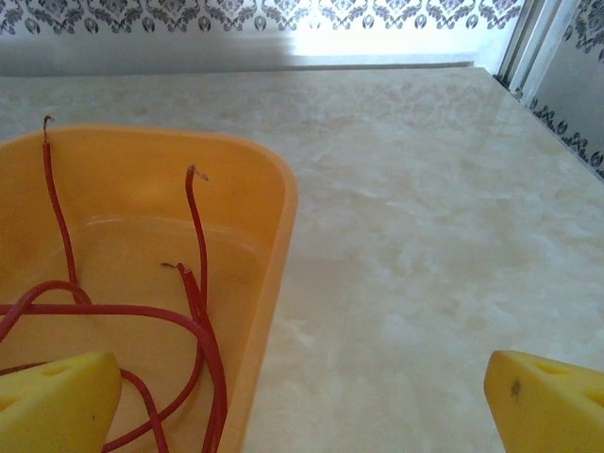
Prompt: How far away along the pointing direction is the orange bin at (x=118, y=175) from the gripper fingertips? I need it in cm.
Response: About 13.5cm

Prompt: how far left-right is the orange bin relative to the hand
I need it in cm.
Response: 10.5cm to the left

